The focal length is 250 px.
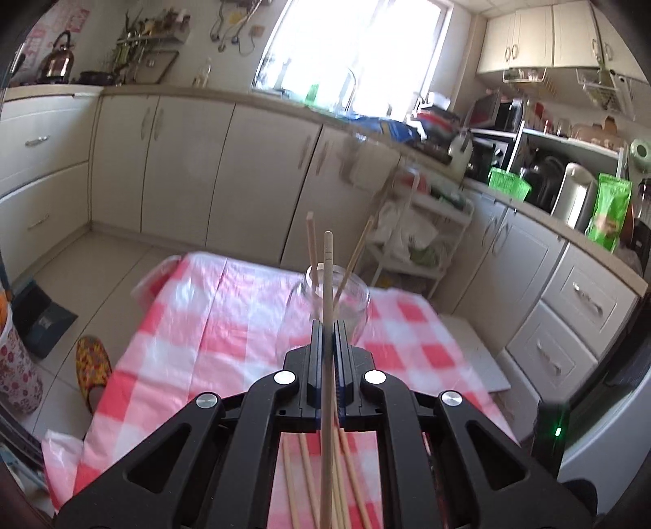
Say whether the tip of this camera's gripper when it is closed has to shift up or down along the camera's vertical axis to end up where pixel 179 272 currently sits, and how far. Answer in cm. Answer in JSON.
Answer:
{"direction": "up", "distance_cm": 2.4}

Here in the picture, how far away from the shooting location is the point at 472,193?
101.3cm

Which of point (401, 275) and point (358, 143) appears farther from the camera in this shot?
point (401, 275)

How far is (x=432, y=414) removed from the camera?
6.2 cm

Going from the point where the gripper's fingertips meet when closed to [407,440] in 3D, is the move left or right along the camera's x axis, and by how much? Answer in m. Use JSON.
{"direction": "right", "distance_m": 0.020}

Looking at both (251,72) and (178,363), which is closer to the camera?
(178,363)

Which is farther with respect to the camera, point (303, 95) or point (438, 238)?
point (303, 95)

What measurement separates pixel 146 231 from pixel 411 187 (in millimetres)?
1206

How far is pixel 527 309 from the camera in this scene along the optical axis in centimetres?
64.9

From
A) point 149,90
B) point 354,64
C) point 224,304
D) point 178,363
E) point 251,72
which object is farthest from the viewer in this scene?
point 354,64

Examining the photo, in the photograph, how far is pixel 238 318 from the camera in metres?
0.314

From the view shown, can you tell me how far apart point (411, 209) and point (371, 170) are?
0.213 meters

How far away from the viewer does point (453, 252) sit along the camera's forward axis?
3.356 feet

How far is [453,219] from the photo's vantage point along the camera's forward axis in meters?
0.952

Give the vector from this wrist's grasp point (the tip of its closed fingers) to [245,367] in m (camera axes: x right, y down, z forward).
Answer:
(-0.086, 0.078, 0.120)

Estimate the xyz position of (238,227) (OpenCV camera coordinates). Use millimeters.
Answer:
(-381, -166, 1072)

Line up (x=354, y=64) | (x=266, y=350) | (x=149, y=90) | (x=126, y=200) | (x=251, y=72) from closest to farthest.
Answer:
(x=266, y=350), (x=149, y=90), (x=126, y=200), (x=251, y=72), (x=354, y=64)

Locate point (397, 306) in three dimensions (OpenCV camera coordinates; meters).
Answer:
(0.144, 0.081, 0.471)

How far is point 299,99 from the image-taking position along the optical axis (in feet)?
4.309

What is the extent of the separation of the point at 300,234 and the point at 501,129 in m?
1.311

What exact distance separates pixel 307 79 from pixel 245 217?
1024 millimetres

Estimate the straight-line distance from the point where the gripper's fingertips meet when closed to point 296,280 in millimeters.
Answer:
320

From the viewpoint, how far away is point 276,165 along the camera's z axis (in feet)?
3.150

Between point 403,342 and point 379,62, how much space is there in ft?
5.784

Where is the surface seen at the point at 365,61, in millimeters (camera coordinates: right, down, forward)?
(284, -1363, 1258)

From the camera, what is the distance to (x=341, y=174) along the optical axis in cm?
99.9

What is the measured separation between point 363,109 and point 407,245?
1066 mm
